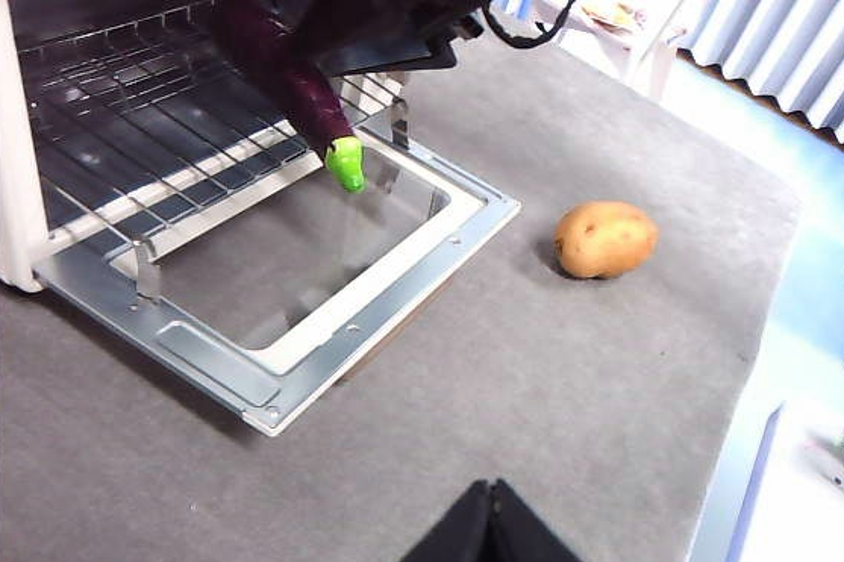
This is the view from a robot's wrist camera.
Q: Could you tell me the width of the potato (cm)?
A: 8.7 cm.
